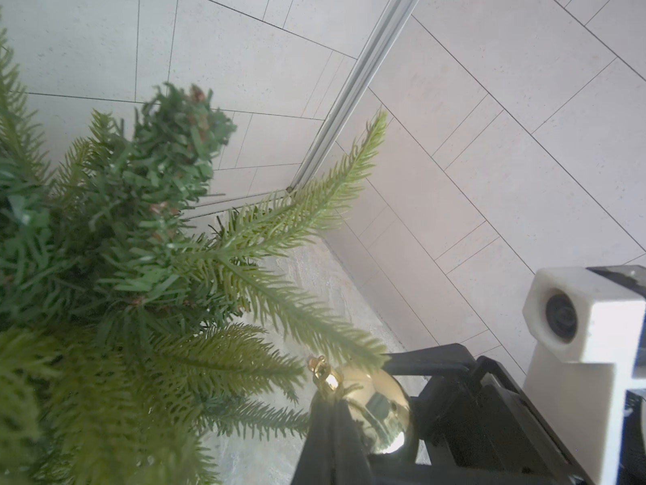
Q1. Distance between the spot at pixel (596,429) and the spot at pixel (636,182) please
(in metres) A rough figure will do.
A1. ~0.45m

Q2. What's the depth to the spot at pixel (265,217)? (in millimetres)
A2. ~135mm

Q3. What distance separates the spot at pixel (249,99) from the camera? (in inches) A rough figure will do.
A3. ~18in

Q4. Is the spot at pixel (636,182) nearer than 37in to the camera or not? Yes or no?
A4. yes

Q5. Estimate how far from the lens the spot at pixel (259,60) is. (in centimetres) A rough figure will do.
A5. ~42cm

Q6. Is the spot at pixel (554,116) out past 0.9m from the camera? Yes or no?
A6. no

